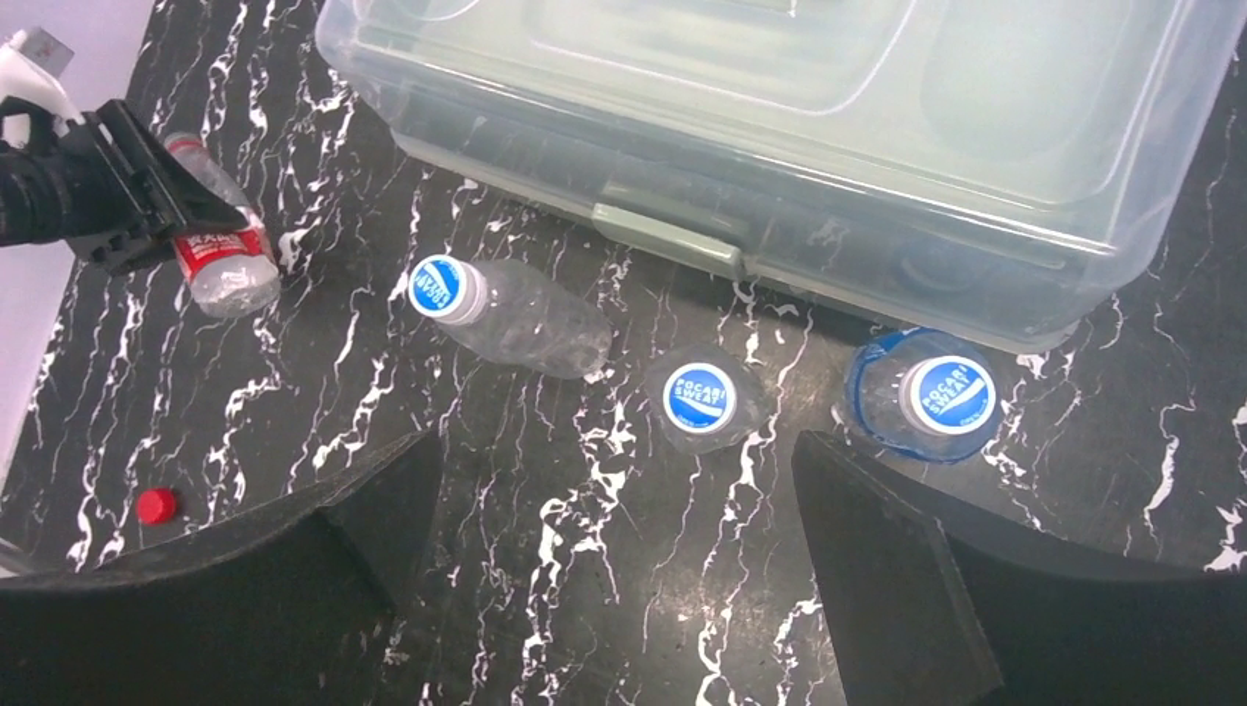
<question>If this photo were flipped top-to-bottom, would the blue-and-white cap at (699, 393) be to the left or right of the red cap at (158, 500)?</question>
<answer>right</answer>
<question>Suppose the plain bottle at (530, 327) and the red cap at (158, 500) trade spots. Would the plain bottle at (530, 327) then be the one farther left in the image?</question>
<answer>yes</answer>
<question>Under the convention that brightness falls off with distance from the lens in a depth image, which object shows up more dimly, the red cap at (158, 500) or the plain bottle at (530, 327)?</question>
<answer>the red cap</answer>
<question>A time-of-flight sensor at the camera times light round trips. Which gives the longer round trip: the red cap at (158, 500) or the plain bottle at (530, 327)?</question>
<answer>the red cap</answer>
